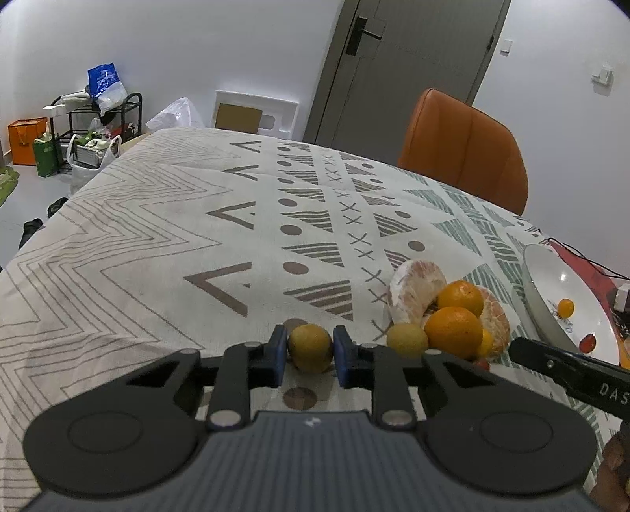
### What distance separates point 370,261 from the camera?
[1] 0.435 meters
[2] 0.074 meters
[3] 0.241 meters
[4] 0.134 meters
3

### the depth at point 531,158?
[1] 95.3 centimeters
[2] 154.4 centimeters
1

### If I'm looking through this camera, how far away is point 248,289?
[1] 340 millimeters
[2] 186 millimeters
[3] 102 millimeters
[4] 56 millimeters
2

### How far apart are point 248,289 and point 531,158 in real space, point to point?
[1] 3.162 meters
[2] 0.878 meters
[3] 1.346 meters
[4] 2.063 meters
3

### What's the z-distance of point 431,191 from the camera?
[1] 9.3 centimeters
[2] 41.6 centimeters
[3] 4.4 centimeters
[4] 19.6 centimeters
2

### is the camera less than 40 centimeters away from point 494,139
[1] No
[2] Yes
1

